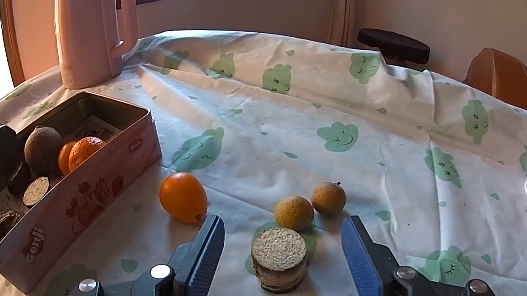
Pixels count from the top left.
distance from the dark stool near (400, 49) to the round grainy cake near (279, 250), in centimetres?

192.5 centimetres

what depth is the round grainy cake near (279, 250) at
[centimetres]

13.9 centimetres

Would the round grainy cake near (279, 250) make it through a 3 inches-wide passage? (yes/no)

yes

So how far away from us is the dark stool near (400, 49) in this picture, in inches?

65.2 inches

